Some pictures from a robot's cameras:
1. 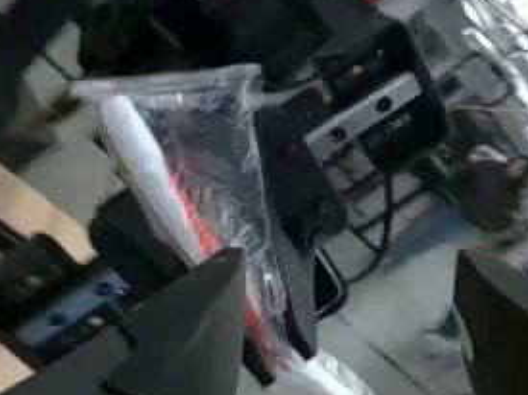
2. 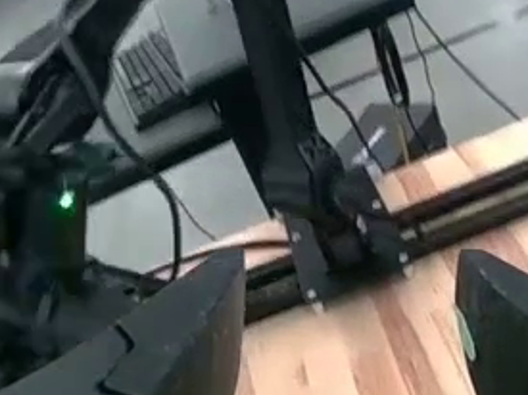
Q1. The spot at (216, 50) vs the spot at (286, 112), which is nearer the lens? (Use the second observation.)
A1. spot at (286, 112)

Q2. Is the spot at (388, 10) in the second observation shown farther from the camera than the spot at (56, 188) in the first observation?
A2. No

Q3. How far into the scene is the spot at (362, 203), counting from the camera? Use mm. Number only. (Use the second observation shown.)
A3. 678

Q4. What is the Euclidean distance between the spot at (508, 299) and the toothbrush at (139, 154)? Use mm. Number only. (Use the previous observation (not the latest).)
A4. 89

